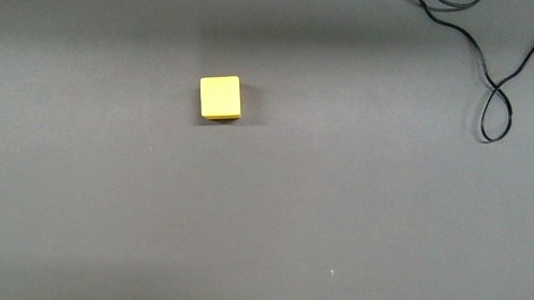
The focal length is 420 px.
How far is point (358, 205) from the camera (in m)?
0.57
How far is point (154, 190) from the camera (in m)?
0.59
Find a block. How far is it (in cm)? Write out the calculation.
Pixel: (221, 99)
Opposite edges: (220, 76), (220, 119)
Size in pixels = 119 − 76 = 43 px
Real size ≈ 5.5 cm
Distance from the camera = focal length × real size / size in pixels = 420 × 5.5 / 43 = 53.7 cm
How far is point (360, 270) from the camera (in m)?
0.57
